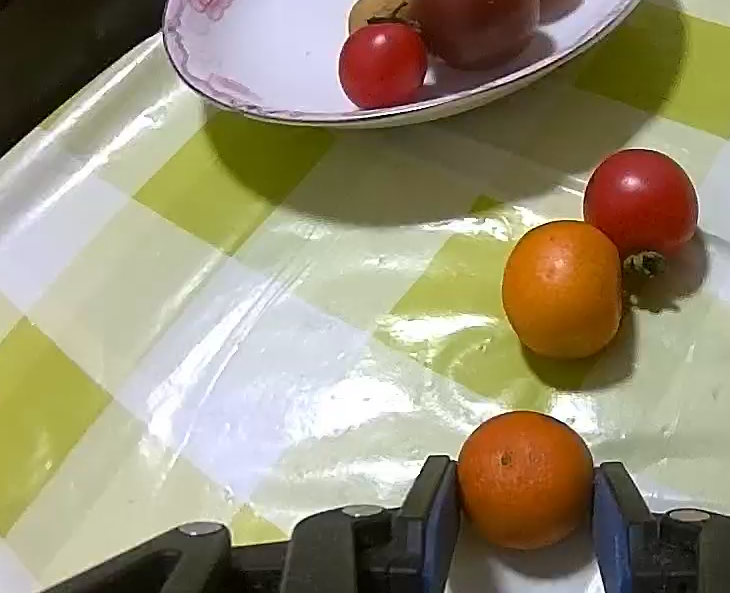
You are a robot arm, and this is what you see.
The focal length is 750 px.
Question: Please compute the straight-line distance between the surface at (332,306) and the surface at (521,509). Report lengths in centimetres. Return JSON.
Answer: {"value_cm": 8.7}

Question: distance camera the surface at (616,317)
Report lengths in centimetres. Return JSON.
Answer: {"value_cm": 16.7}

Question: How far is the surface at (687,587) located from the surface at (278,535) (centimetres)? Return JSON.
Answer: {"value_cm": 10.4}

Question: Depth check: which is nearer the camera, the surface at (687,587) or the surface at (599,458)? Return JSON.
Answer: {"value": "surface at (687,587)"}

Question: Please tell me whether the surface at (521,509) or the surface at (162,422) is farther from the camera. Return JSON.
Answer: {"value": "surface at (162,422)"}

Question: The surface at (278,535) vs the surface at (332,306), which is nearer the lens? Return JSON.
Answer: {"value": "surface at (278,535)"}

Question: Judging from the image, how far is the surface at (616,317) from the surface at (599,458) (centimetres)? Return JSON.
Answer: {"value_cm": 3.4}

